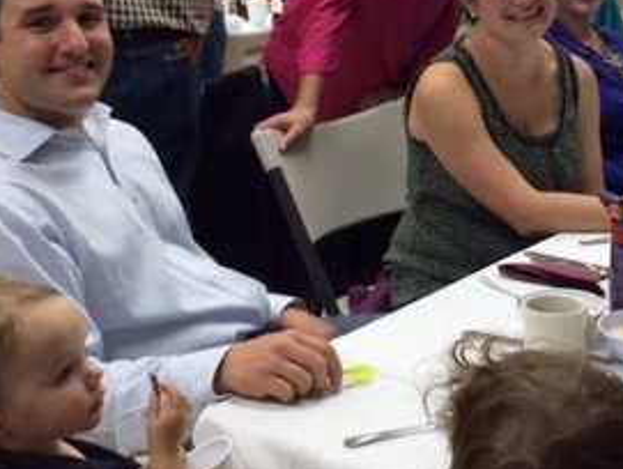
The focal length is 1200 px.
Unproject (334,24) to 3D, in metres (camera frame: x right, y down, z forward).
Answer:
(0.05, -0.50, 2.83)

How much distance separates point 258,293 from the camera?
200cm

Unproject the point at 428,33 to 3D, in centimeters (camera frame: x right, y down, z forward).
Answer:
(29, -51, 298)

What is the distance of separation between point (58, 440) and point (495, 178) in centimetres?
96

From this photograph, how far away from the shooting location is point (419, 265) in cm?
220

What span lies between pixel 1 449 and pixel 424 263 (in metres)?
1.02

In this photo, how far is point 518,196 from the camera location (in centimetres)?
206

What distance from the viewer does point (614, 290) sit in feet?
5.35

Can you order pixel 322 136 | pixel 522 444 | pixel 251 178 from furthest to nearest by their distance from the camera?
pixel 251 178 > pixel 322 136 > pixel 522 444

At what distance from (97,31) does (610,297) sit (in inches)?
33.6

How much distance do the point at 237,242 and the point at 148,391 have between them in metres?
1.37

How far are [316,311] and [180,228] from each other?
2.53ft

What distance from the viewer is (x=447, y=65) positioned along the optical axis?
84.5 inches

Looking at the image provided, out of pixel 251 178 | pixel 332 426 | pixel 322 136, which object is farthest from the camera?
pixel 251 178

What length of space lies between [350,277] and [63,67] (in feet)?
3.89

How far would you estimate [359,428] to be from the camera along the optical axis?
139 cm

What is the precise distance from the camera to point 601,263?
74.0 inches

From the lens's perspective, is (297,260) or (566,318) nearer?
(566,318)

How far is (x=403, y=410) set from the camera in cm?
142

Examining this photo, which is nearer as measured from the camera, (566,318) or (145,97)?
(566,318)

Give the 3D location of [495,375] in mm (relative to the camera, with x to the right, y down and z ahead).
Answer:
(149, 114, 975)

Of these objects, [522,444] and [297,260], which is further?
[297,260]

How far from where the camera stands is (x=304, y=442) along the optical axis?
1364mm
